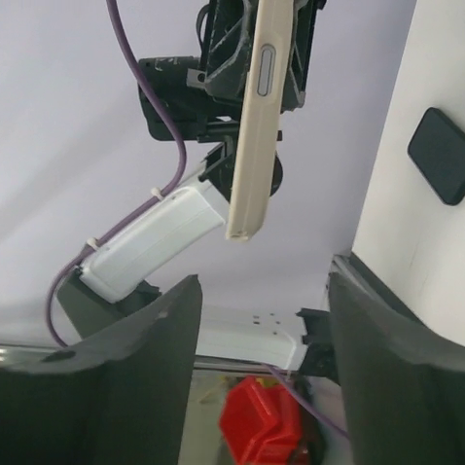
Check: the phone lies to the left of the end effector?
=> no
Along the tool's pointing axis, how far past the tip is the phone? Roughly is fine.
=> 0.28 metres
